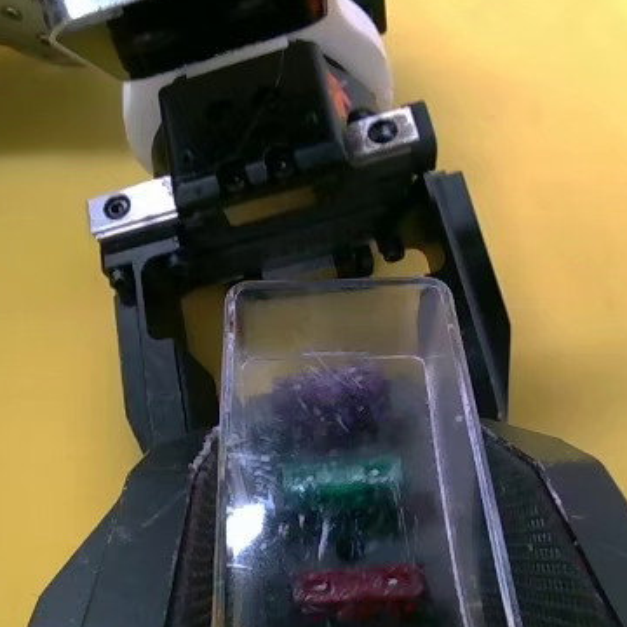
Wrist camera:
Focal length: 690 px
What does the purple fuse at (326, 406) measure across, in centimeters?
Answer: About 1.8 centimetres.
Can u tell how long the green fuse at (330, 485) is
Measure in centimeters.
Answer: About 1.7 centimetres.
